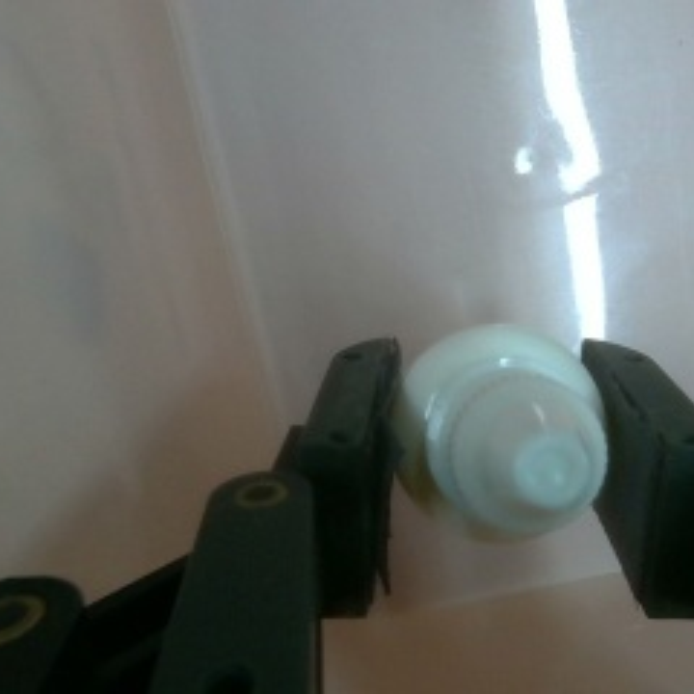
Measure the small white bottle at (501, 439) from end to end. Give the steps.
Real size: about 2.8 cm
Edge pixels: (501, 325), (501, 539)
Apparent size = 539 - 325 = 214 px
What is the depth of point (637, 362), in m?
0.090
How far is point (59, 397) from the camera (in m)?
0.155
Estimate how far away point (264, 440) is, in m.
0.158
